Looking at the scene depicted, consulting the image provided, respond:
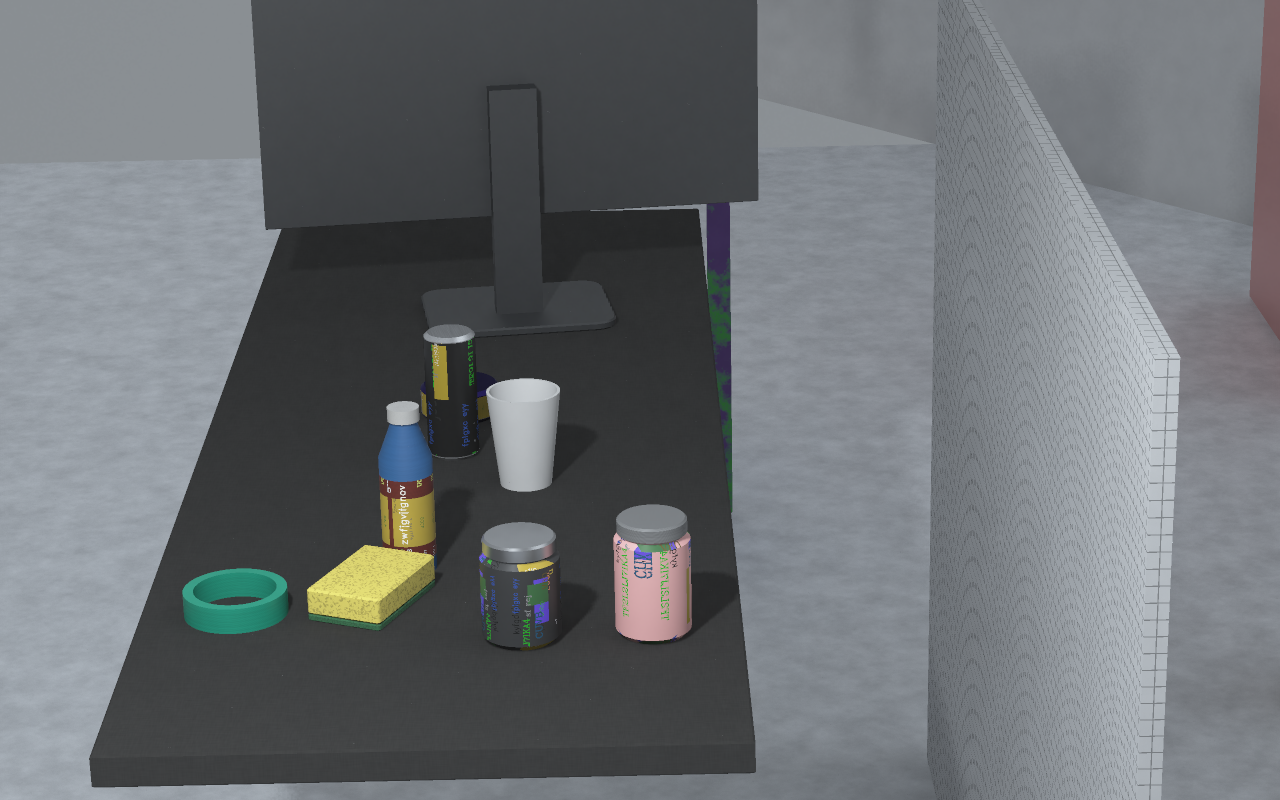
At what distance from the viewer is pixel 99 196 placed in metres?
7.17

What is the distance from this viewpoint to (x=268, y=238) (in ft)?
22.33

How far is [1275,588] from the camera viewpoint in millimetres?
4814

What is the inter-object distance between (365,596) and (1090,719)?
0.67 meters

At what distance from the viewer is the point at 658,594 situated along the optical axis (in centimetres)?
263.7

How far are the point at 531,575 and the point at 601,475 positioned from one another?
0.44 metres

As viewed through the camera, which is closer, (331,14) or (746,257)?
(331,14)

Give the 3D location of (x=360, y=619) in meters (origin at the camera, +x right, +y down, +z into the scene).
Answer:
(-0.252, 0.198, 2.700)

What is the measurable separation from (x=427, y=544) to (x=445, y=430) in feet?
0.98

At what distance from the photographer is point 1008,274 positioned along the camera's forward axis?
3243 millimetres

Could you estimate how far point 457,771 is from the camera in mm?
2478

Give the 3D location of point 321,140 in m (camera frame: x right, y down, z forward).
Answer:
(-0.368, -0.300, 3.461)

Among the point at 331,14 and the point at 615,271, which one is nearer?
the point at 331,14

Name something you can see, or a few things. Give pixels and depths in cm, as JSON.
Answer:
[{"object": "monitor", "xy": [504, 125], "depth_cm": 346.0}]

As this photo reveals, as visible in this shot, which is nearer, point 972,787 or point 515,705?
point 515,705

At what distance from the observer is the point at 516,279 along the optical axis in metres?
3.52

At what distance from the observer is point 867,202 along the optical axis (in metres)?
6.99

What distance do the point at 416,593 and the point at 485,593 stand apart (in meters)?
0.14
